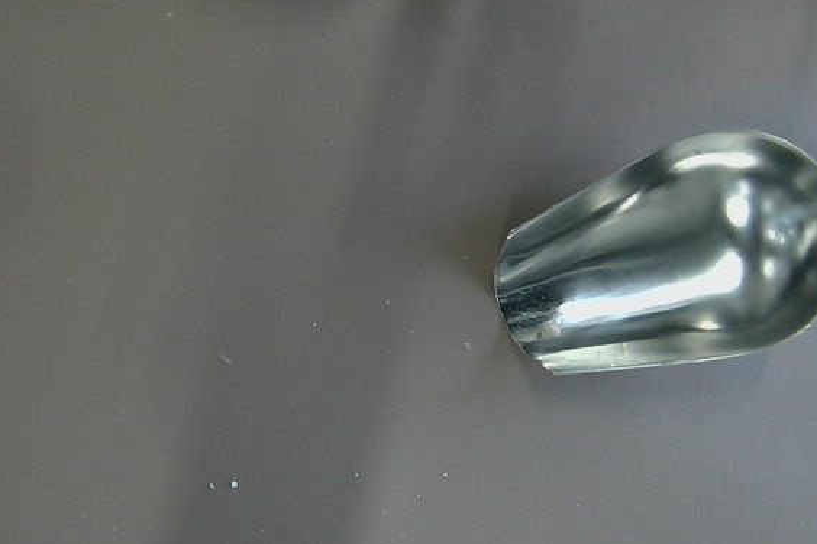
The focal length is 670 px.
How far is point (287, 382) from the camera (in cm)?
32.6
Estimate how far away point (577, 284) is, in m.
0.31
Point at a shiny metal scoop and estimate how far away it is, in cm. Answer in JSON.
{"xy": [698, 253], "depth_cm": 30.1}
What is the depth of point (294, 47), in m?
0.33
